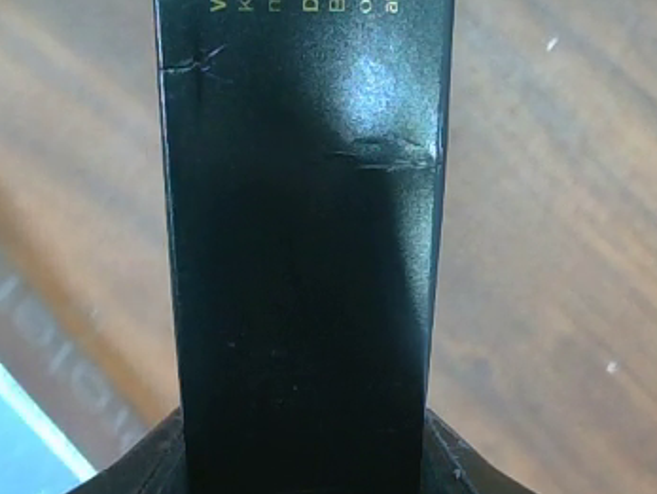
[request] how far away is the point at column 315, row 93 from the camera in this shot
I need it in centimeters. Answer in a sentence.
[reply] The depth of the point at column 315, row 93 is 10.4 centimeters.
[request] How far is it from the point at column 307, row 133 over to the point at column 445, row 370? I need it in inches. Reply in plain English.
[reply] Straight-line distance, the point at column 307, row 133 to the point at column 445, row 370: 6.2 inches.
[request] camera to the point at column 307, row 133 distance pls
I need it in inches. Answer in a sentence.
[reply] The distance between the lens and the point at column 307, row 133 is 4.1 inches.
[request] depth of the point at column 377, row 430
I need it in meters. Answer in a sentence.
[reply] The distance between the lens and the point at column 377, row 430 is 0.118 meters.
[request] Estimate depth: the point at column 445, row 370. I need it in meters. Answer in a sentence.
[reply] The distance between the lens and the point at column 445, row 370 is 0.245 meters.
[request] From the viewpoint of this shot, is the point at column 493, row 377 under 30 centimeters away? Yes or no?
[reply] yes
